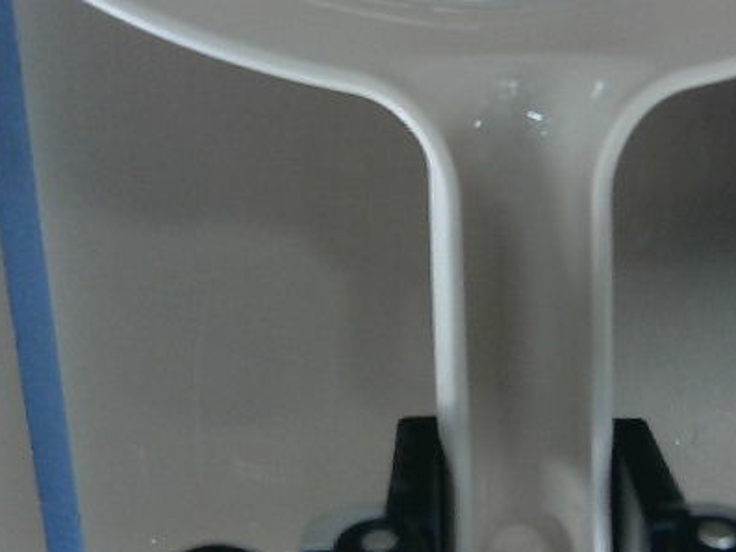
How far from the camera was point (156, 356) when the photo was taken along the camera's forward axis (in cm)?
23.3

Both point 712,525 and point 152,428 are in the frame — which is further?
point 152,428

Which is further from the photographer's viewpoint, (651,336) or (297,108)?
(651,336)

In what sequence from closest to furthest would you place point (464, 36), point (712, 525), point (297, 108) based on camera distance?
point (712, 525) → point (464, 36) → point (297, 108)

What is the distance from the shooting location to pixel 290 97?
207 mm

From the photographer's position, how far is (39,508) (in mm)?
250

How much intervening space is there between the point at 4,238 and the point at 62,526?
0.085m

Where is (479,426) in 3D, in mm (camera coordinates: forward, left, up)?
(153, -20, -27)

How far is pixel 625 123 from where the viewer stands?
138 millimetres

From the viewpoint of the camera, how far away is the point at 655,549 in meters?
0.116

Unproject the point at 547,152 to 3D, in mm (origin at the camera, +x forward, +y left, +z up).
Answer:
(147, -31, 21)

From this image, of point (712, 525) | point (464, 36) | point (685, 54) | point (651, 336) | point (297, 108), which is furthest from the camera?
point (651, 336)

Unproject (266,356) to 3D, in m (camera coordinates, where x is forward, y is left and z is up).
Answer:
(0.232, 0.026, -0.021)

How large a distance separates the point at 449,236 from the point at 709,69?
50mm

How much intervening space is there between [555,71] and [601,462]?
2.63 inches

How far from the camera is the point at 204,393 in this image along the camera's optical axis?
23.6cm

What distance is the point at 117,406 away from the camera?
23.8cm

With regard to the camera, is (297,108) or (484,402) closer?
(484,402)

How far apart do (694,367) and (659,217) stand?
0.150ft

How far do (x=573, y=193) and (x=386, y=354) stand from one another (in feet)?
0.319

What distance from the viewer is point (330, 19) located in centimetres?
17.3

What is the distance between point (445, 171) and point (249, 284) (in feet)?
0.306

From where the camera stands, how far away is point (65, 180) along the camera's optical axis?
8.49 inches
